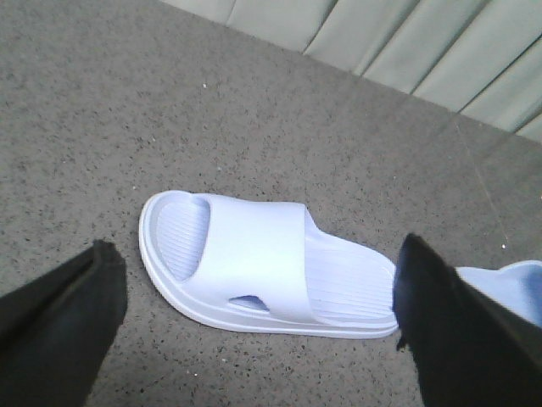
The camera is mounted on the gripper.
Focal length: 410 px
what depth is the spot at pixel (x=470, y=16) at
Approximately 22.0 in
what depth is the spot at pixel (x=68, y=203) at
Approximately 12.5 in
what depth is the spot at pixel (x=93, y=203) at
Approximately 12.8 in
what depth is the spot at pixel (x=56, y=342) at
Approximately 2.9 in
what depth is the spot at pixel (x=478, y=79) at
Approximately 24.8 in
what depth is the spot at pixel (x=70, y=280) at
Approximately 3.2 in
